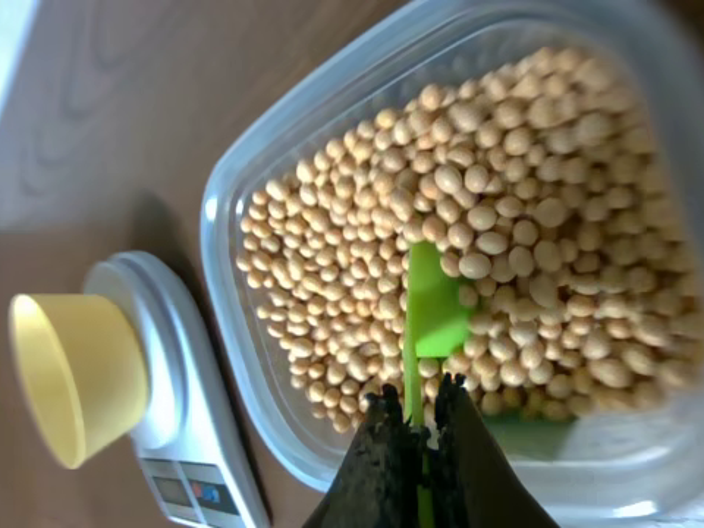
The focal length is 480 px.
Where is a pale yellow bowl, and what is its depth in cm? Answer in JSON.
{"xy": [78, 349], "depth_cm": 28.2}
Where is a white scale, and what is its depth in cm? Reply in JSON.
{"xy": [185, 434], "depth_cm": 33.5}
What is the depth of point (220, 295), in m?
0.172
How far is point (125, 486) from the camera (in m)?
0.515
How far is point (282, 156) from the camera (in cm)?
15.1
